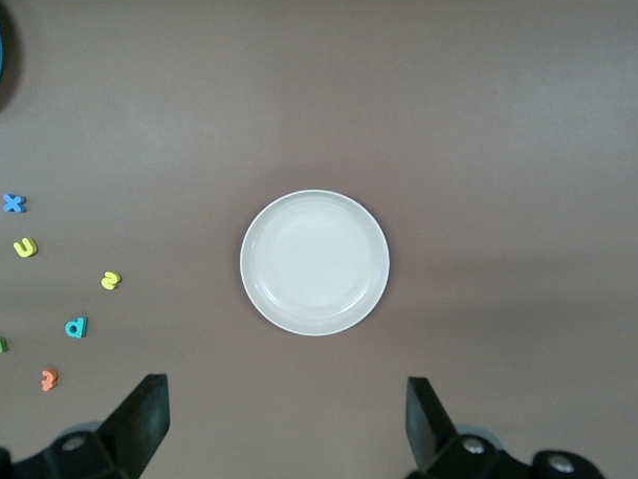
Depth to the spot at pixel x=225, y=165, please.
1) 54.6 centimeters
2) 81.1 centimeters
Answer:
1
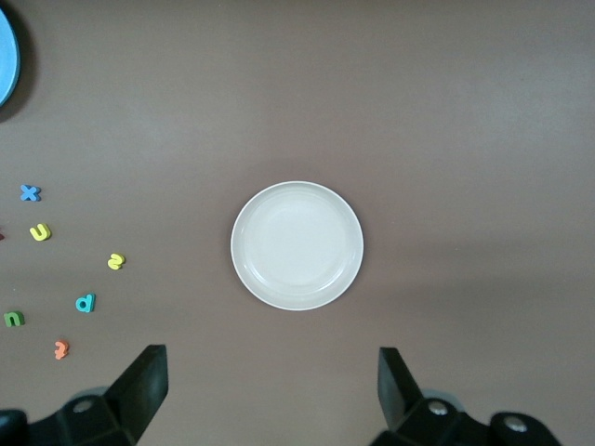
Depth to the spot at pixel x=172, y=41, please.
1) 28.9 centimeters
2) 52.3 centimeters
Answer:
2
